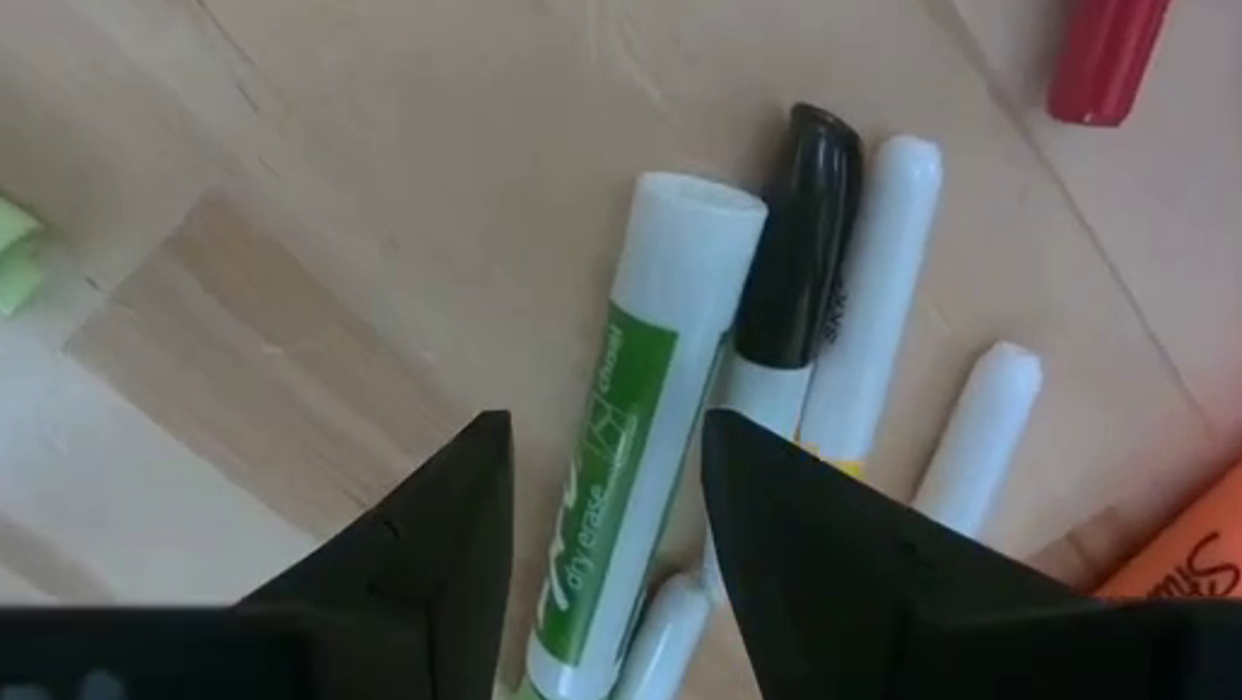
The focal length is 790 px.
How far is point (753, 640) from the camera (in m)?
0.088
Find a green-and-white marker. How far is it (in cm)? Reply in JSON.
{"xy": [693, 223], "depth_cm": 10.4}
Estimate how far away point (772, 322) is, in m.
0.116
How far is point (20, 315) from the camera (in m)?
0.120
